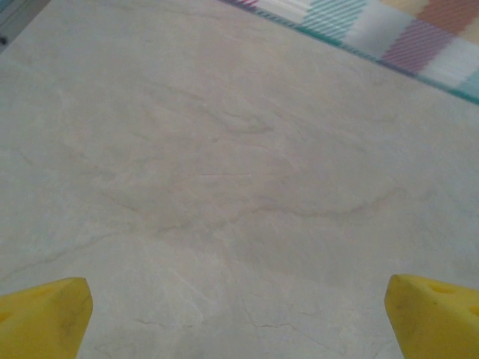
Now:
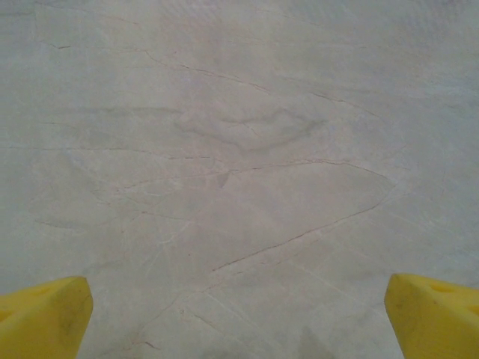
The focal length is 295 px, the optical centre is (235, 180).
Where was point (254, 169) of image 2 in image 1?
[231, 140]
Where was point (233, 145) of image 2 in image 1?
[225, 125]
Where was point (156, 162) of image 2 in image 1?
[187, 122]
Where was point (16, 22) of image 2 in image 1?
[123, 14]
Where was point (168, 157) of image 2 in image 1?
[193, 121]
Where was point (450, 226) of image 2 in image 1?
[308, 192]
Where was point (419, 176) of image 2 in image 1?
[306, 168]
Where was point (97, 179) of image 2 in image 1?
[158, 120]
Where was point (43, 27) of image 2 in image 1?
[138, 22]
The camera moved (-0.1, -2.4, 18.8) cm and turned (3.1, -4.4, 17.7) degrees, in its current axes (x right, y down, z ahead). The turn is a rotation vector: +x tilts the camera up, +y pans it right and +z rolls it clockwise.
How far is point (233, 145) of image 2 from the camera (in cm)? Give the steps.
Same point in image 1: (225, 125)
Lens distortion: small
Corrected for the turn = (225, 125) rotated by (-3.1, 4.4, -17.7) degrees = (234, 143)
Shift in y = 143 − 145 = -2 px, too small to triangulate
Depth ≈ 18.4 cm
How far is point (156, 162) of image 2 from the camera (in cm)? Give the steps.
Same point in image 1: (187, 122)
Lens distortion: small
Corrected for the turn = (187, 122) rotated by (-3.1, 4.4, -17.7) degrees = (197, 152)
Shift in x = 197 − 156 = 41 px
Pixels from centre = 197 − 235 = -38 px
Depth = (focal length × move right − pixels from centre × move ahead) ÷ shift = (295 × (-0.1) − (-38) × 18.8) ÷ 41 = (-29.5 − (-714.4)) ÷ 41 = 684.9 ÷ 41 = 16.7 cm
